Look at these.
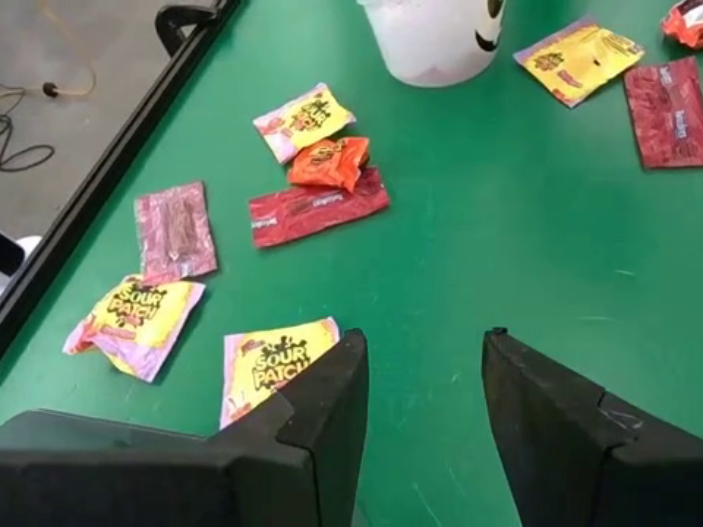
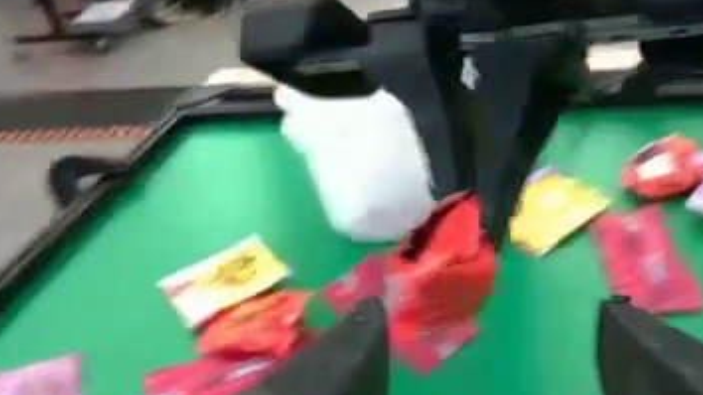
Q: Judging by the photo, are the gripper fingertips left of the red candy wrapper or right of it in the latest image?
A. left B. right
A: A.
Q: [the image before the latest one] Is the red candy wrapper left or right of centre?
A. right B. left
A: A.
